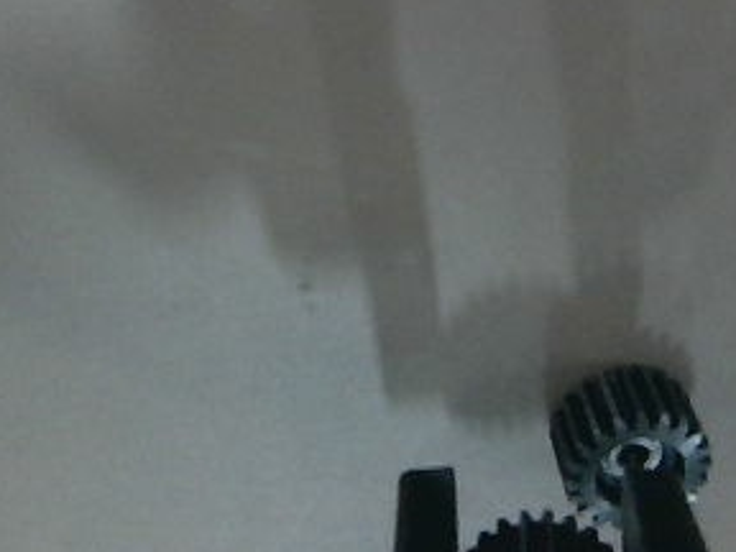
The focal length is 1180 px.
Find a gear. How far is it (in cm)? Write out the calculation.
Position in the image: (624, 412)
Opposite edges: (559, 461), (696, 420)
Apparent size = sqrt((696 - 559)^2 + (461 - 420)^2) = 143 px
Physical size ≈ 2.0 cm
Depth = focal length * physical size / apparent size = 1180 * 2.0 / 143 = 16.5 cm
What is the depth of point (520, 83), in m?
0.150
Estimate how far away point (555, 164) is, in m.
0.157
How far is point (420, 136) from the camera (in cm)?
15.2
